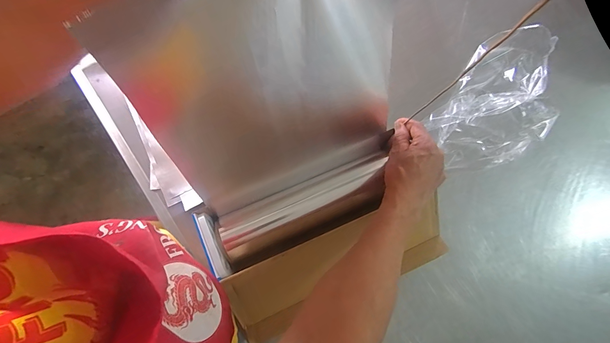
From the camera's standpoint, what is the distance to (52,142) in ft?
4.431

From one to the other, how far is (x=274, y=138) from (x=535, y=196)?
0.508 metres

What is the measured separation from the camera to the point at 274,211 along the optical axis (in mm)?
489

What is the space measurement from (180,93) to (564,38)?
0.813 m

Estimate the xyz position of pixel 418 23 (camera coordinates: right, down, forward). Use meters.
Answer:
(0.247, -0.322, 0.674)

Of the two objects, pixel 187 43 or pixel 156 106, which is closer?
pixel 187 43

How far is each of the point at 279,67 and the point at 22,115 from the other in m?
1.574

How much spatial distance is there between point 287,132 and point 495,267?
0.432m

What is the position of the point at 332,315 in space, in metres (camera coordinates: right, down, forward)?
(0.027, 0.141, 0.303)

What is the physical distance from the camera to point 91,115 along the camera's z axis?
1391mm

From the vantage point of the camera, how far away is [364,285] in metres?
0.321

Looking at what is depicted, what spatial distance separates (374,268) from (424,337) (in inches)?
10.38

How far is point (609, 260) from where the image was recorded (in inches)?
21.23

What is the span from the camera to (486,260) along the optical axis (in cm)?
53.8

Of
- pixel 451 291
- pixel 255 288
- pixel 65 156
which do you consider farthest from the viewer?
pixel 65 156

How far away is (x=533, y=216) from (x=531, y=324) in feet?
0.601

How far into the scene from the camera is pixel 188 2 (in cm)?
25.7

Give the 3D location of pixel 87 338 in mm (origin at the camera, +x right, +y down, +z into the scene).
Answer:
(-150, 116, 214)

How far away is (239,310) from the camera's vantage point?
17.85 inches

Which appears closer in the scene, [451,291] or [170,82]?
[170,82]

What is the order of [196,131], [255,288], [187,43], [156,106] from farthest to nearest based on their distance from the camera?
[255,288] → [196,131] → [156,106] → [187,43]

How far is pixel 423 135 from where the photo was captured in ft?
1.437

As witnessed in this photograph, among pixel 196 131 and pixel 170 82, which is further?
pixel 196 131
